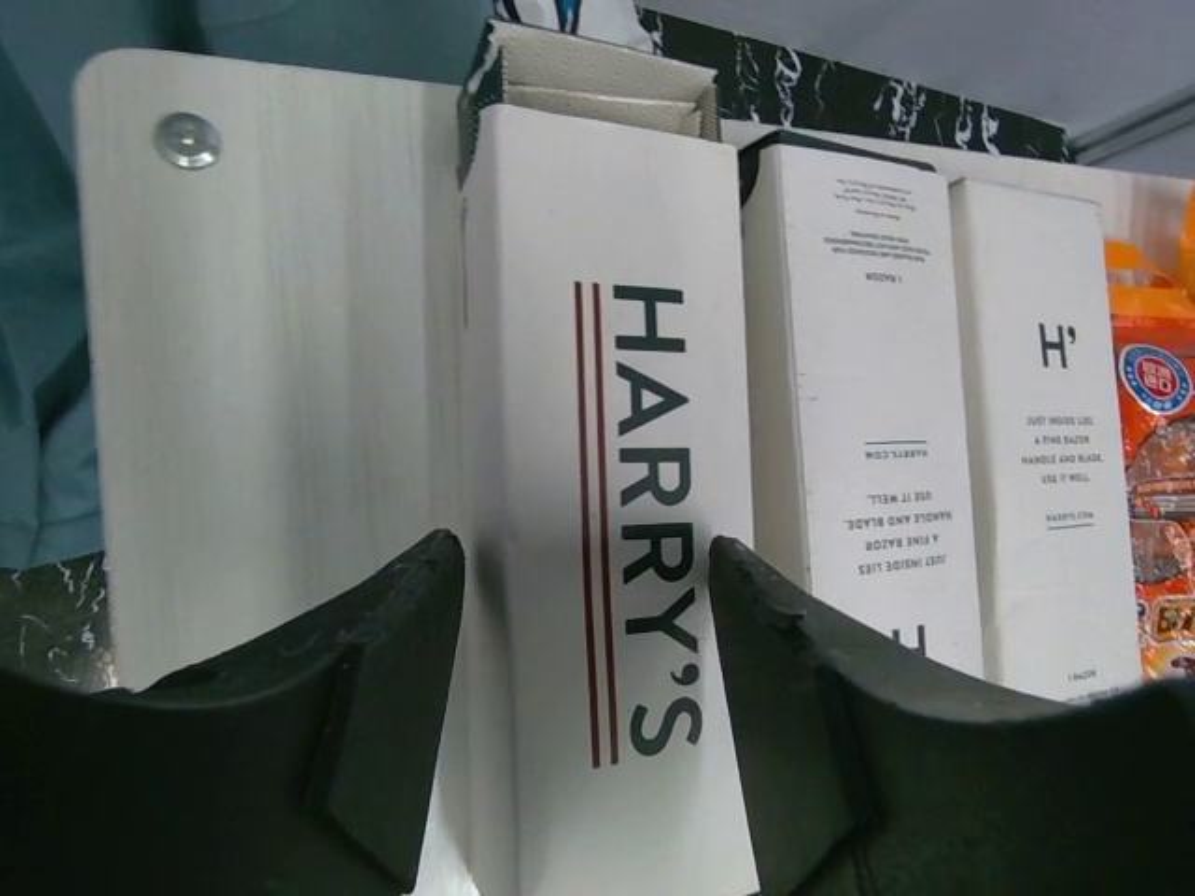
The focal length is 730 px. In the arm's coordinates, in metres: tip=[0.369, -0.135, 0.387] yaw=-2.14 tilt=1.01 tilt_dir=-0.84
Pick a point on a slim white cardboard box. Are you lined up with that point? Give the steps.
Slim white cardboard box: at (604, 269)
Where the gripper would land if it went straight down: (591, 549)
Gap right in the picture ≈ -0.002 m
Gap up in the picture ≈ 0.055 m
Picture right, in the arm's axes = (cos(yaw), sin(yaw)) = (cos(-2.14), sin(-2.14)) = (-0.539, -0.842)
Picture up, in the arm's axes = (-sin(yaw), cos(yaw)) = (0.842, -0.539)
Move = gap right × picture right + gap up × picture up = -0.002 × (-0.539, -0.842) + 0.055 × (0.842, -0.539) = (0.047, -0.028) m
Goal = tip + move = (0.369, -0.135) + (0.047, -0.028) = (0.416, -0.163) m
Distance to move = √(0.047² + (-0.028)²) = 0.055 m
Lined up (within 0.02 m)? 0.055 ≥ 0.02, so no
